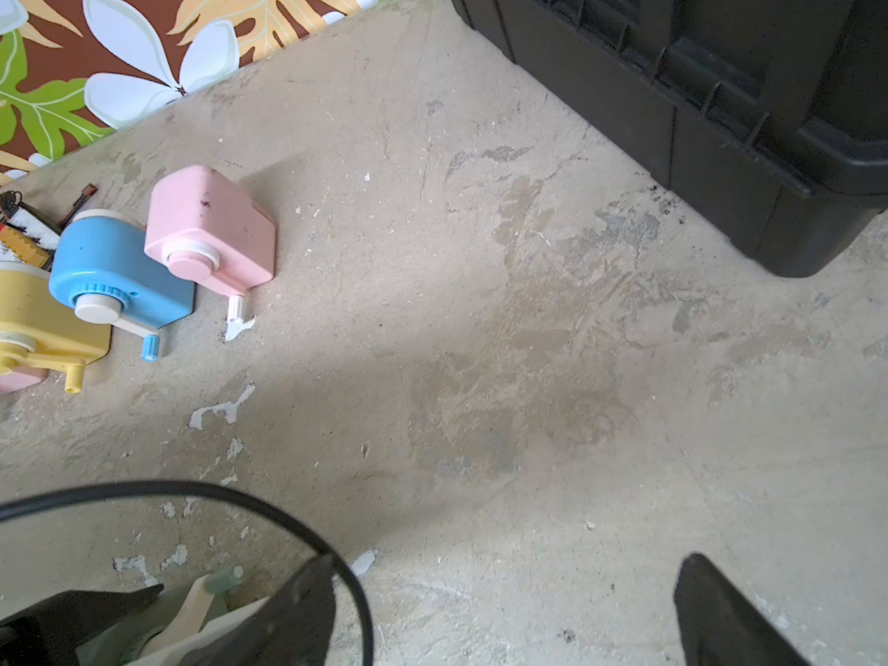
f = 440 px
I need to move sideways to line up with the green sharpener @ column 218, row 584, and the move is 18.2 cm left.
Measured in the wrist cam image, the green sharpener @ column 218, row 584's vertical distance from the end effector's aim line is 17.2 cm down.
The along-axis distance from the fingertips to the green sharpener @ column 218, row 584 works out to 11.9 cm.
